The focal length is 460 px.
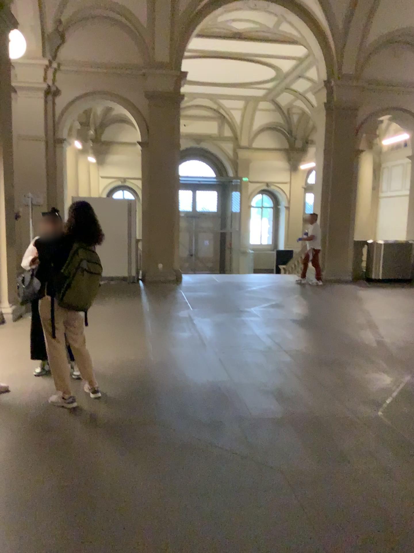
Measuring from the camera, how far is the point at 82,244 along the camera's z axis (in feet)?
11.3

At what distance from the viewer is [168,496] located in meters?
2.49

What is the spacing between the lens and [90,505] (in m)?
2.41

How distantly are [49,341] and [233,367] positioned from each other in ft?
6.29

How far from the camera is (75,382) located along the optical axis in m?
4.05

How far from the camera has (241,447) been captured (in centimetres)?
306

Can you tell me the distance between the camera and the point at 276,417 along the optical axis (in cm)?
354

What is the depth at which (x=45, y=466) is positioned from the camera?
2773mm

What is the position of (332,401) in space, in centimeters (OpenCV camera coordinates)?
(104, 107, 385)

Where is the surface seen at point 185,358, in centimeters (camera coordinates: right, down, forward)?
(-24, 90, 492)

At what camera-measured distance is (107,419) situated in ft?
11.3

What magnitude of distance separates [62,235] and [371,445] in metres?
2.64

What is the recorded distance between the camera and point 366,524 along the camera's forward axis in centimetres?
230

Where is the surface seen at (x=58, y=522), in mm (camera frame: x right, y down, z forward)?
(-741, 1226, 2270)

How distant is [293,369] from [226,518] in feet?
8.12

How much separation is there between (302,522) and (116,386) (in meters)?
2.20
